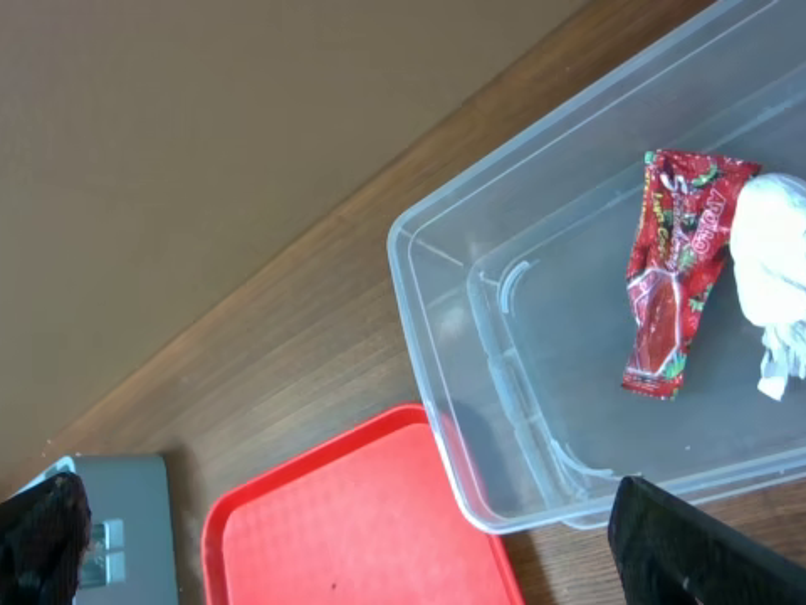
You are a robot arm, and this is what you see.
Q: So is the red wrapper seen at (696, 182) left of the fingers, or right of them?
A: Right
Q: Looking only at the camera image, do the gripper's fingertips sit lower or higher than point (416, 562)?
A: Higher
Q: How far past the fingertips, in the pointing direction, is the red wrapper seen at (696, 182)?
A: Roughly 22.6 centimetres
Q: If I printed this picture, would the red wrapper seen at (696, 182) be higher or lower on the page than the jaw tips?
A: Higher
